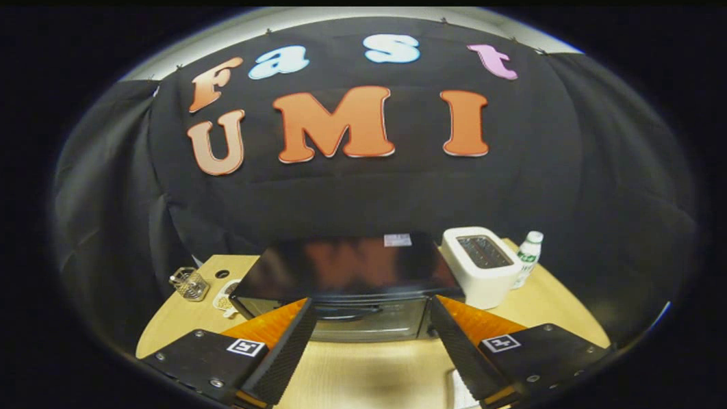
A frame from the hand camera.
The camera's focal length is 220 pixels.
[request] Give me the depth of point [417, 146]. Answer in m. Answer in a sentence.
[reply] Point [417, 146] is at a depth of 0.625 metres.
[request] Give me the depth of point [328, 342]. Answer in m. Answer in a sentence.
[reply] Point [328, 342] is at a depth of 0.359 metres.
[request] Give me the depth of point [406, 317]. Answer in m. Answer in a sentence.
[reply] Point [406, 317] is at a depth of 0.286 metres.
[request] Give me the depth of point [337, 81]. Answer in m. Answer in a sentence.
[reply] Point [337, 81] is at a depth of 0.557 metres.
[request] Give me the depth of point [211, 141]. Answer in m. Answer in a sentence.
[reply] Point [211, 141] is at a depth of 0.645 metres.
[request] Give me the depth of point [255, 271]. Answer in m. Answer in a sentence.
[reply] Point [255, 271] is at a depth of 0.347 metres.
